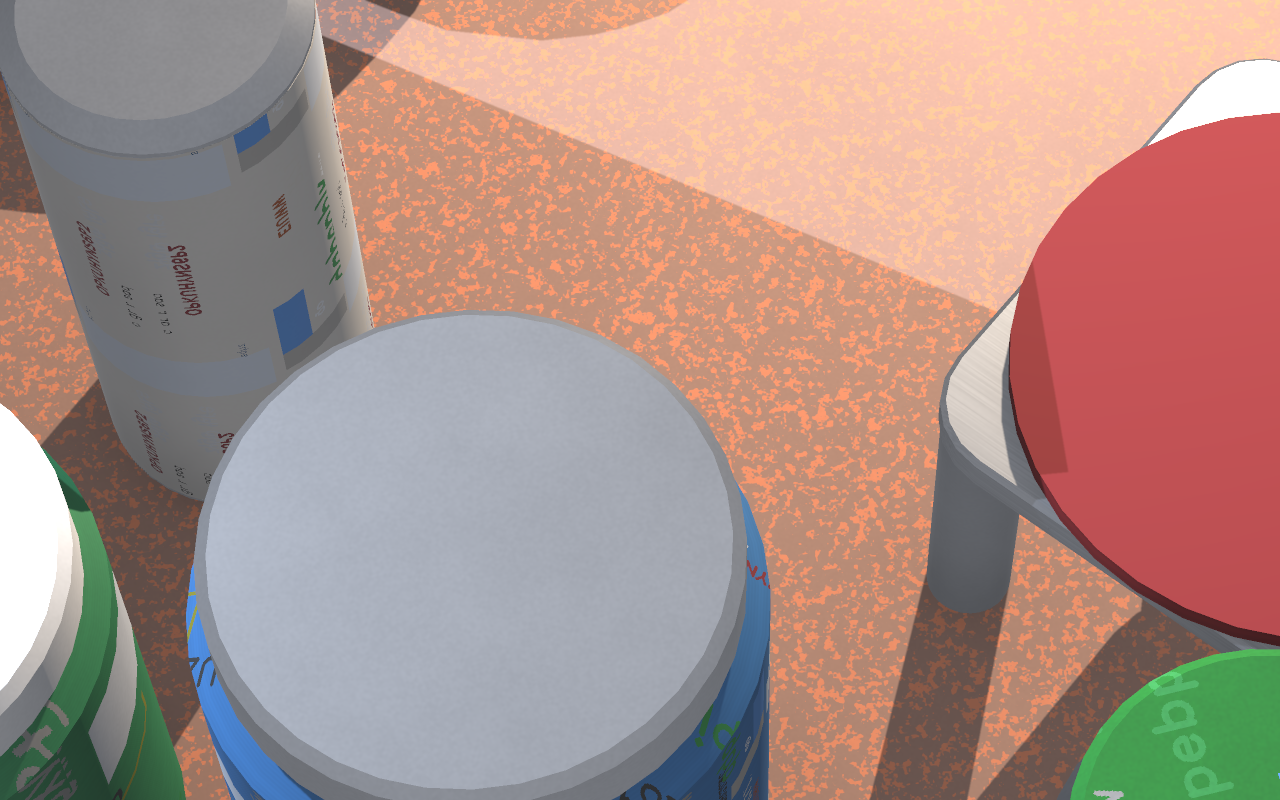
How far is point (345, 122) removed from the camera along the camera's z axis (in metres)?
0.762

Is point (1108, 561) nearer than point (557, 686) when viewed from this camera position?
No

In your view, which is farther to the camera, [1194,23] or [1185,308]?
[1194,23]

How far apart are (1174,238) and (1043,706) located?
95 millimetres

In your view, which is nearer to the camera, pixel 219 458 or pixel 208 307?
pixel 208 307

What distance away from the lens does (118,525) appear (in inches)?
28.32

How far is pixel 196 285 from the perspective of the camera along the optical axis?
64.3 cm

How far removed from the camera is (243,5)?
0.614 m

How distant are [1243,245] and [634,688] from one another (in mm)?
179

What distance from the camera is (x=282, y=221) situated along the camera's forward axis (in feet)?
2.093

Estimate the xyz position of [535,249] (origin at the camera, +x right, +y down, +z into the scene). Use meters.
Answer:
(-0.021, -0.030, 0.746)

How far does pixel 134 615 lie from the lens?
71.0 cm

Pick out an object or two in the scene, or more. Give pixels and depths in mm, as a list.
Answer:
- can (189, 206): 620 mm

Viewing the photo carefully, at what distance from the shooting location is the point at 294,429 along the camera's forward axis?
0.555m

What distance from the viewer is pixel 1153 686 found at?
56.1cm

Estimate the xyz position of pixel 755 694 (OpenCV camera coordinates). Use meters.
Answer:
(0.017, 0.044, 0.557)

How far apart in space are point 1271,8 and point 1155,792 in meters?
0.263

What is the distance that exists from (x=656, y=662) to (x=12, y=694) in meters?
0.107
